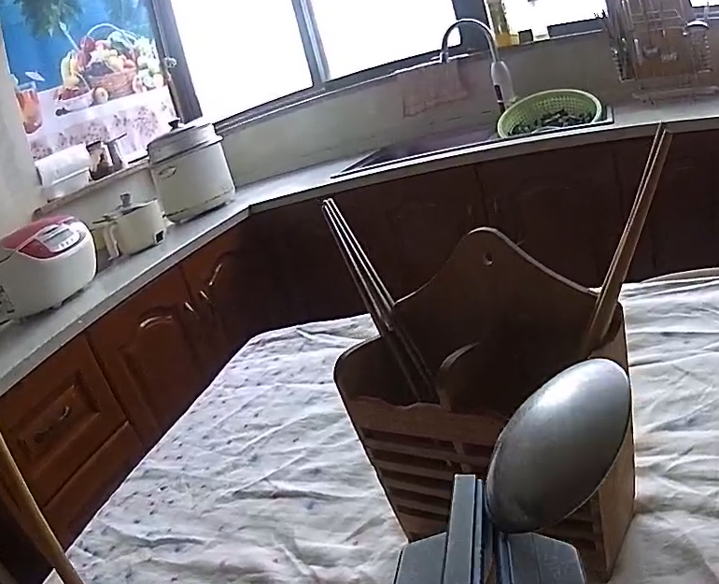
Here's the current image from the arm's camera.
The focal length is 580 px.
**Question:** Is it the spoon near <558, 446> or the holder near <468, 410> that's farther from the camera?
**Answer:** the holder

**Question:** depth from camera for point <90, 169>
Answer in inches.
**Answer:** about 73.7 inches

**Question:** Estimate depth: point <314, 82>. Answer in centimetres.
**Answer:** about 229.1 centimetres

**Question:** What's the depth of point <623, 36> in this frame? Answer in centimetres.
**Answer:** about 146.2 centimetres

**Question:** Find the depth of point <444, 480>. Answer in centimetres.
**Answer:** about 30.8 centimetres

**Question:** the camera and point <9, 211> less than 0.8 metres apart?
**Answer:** no

